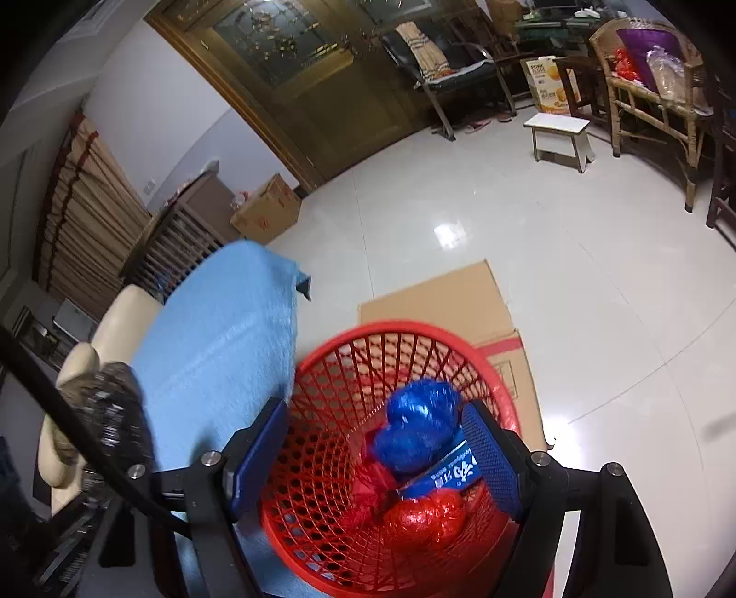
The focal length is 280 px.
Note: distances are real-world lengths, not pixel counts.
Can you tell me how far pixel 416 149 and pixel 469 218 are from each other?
1.089 metres

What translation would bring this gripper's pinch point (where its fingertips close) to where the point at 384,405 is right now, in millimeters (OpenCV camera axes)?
(12, 56, 182)

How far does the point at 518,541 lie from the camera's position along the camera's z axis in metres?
0.043

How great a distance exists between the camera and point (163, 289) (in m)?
2.075

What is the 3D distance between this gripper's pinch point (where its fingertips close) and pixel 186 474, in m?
0.088

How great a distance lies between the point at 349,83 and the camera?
165.8 cm

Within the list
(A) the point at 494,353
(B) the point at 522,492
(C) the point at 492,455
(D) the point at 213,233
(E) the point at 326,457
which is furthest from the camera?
(D) the point at 213,233

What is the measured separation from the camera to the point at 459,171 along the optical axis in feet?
4.433

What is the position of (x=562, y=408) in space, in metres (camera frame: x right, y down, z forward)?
(0.480, 0.213, 0.573)

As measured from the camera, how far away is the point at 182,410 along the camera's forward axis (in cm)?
29.2

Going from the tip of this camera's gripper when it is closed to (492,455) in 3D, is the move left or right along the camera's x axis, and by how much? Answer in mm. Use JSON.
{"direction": "right", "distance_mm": 39}

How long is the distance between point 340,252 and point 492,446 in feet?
4.891

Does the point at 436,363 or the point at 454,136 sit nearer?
the point at 436,363

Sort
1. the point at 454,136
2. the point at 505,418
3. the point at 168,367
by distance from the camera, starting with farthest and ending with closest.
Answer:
the point at 454,136, the point at 168,367, the point at 505,418

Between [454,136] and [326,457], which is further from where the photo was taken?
[454,136]

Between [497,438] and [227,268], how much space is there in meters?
0.523

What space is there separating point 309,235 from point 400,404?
5.863ft

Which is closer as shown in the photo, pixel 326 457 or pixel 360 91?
pixel 326 457

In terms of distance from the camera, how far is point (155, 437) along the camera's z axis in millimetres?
309

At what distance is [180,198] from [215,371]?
1.996 meters

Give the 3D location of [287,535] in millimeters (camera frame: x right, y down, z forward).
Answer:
(-77, 190, 194)

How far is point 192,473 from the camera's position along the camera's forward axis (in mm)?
62

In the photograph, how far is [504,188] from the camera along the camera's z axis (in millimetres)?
1100

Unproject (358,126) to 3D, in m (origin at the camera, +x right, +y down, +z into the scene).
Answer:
(-0.116, -1.666, 1.965)

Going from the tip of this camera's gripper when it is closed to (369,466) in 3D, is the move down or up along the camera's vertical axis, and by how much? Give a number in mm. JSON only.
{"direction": "down", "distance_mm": 100}

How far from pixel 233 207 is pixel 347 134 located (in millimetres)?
1172

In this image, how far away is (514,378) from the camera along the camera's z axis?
294 millimetres
